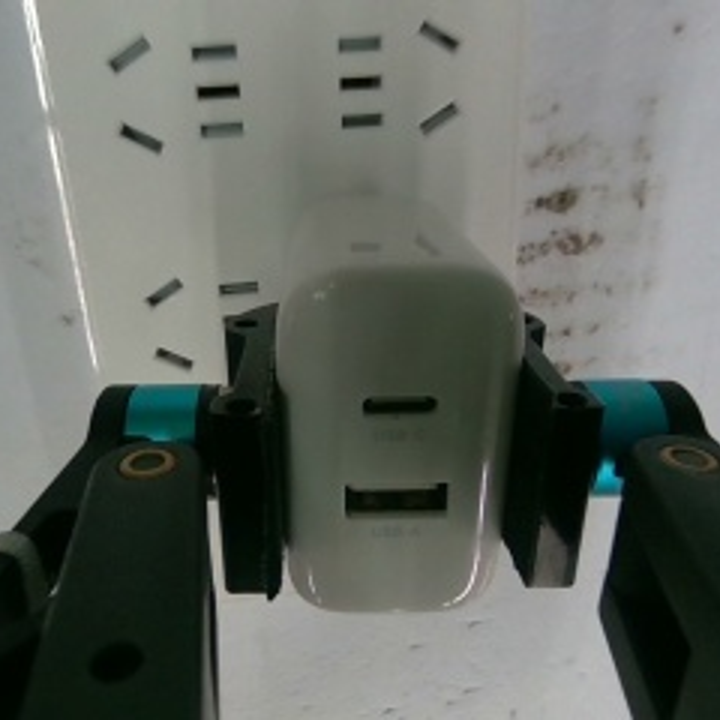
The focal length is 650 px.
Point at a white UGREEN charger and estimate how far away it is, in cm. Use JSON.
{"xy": [400, 322], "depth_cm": 8.2}
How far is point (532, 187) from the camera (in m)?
0.154
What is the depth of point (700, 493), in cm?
6.7
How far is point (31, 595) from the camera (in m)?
0.068
